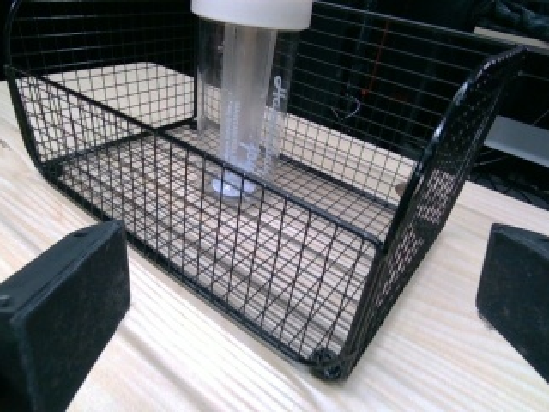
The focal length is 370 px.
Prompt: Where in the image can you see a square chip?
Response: Not visible.

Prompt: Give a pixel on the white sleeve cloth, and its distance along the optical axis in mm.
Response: No white sleeve cloth in view.

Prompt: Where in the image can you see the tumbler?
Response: (x=246, y=95)

